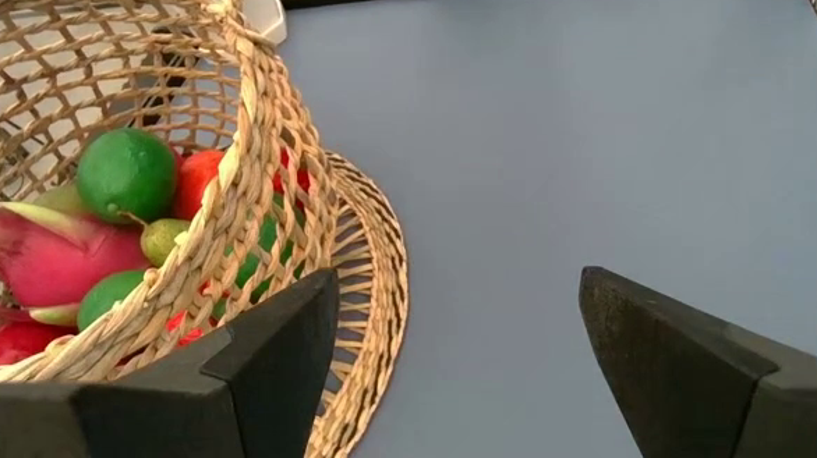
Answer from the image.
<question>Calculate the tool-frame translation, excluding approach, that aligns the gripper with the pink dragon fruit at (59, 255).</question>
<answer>Left: 9.9 inches, down: 2.9 inches</answer>
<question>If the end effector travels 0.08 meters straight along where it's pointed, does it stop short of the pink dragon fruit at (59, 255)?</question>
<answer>Yes</answer>
